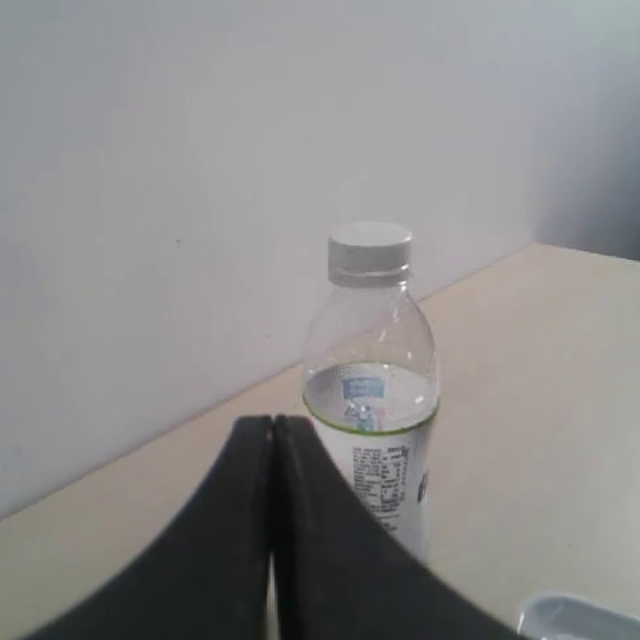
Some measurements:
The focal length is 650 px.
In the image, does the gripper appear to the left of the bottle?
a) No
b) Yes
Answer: b) Yes
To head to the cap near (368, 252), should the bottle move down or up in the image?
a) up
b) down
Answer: a) up
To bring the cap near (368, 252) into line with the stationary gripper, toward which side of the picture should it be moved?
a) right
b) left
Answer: b) left
